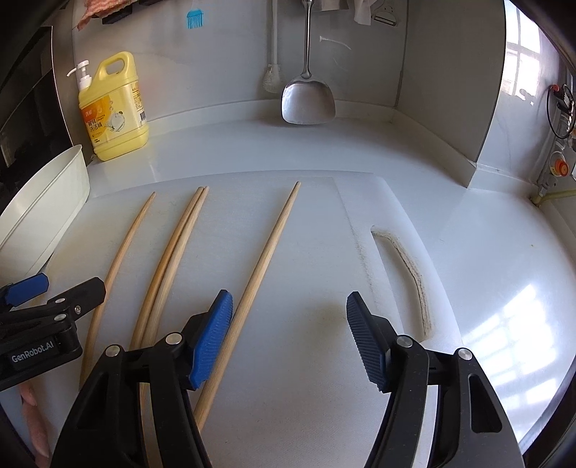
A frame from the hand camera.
| nearest to cam (pixel (205, 321)|pixel (122, 154)) | pixel (205, 321) |
| pixel (220, 239) range from camera | 6.3 inches |
| how much farther pixel (266, 186) is than pixel (286, 357) | 3.9 inches |
| pixel (382, 382) z-depth | 2.5 inches |
| estimated depth of pixel (206, 339) | 3.1 inches |
| distance between pixel (122, 154) and pixel (286, 357) | 18.9 inches |
